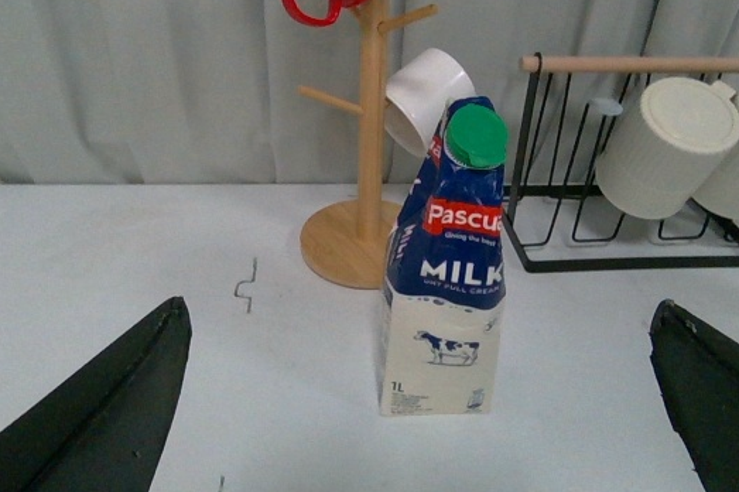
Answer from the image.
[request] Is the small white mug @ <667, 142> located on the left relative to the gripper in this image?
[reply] No.
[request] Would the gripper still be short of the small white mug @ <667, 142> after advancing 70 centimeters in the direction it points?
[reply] No.
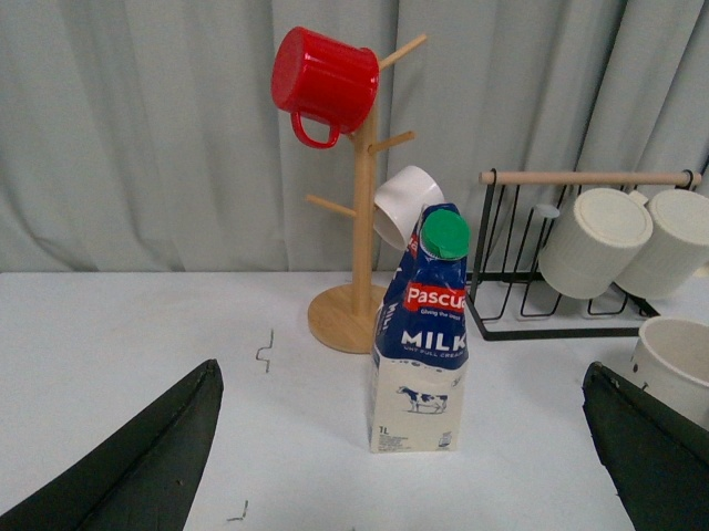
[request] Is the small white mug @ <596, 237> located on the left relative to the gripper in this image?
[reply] No.
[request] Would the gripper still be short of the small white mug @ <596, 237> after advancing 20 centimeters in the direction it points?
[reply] Yes.
